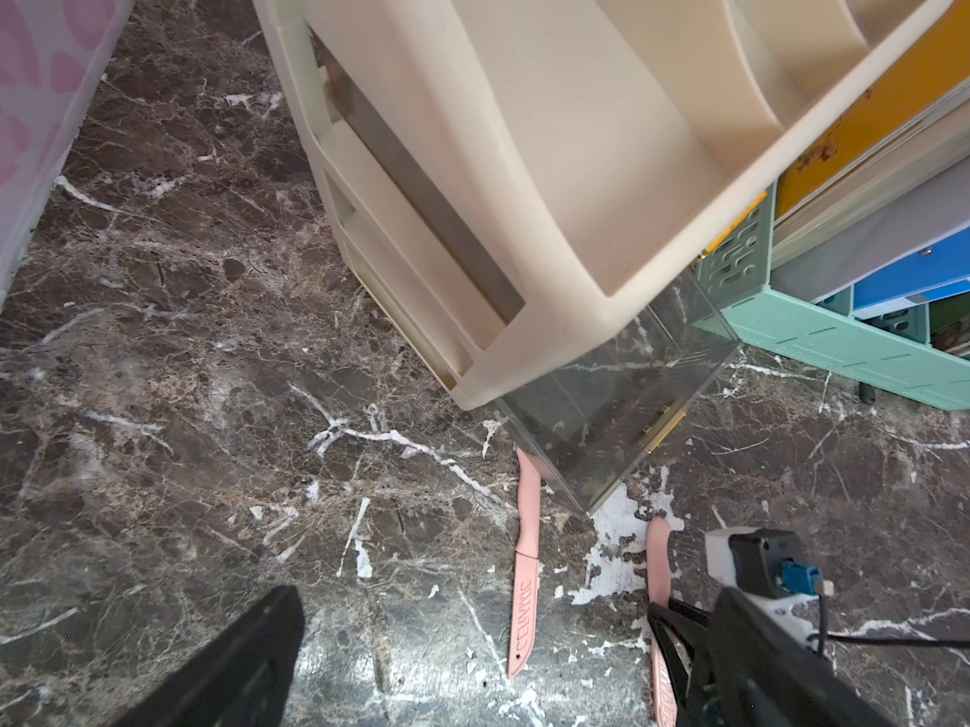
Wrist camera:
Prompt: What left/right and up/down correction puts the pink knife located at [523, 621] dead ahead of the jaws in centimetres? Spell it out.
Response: Two centimetres to the right, twenty-three centimetres down.

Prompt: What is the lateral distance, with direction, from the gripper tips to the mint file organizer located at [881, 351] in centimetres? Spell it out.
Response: Thirty-three centimetres to the right.

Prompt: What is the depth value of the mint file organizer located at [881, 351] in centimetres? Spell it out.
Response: Thirty-seven centimetres.

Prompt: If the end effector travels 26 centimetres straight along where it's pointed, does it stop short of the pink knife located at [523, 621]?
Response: No.

